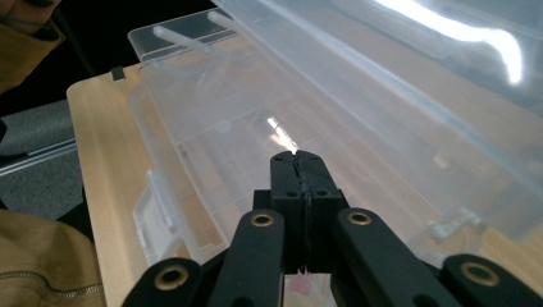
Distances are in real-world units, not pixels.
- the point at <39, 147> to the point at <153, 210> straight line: 1.391 m
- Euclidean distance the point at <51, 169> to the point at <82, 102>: 0.957 m
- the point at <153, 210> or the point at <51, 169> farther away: The point at <51, 169>
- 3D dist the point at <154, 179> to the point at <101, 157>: 0.206 m
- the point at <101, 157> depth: 0.382 m
